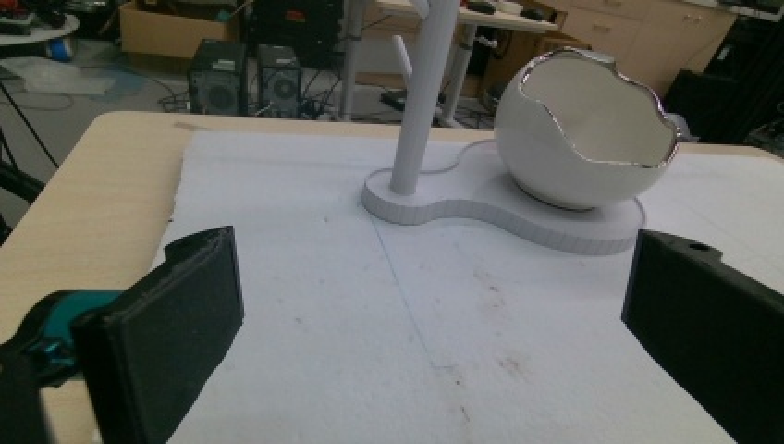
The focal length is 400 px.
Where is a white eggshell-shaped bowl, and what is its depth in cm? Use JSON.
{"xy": [587, 134], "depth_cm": 36.9}
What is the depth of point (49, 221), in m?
0.262
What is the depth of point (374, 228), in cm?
28.5
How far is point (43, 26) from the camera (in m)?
2.033
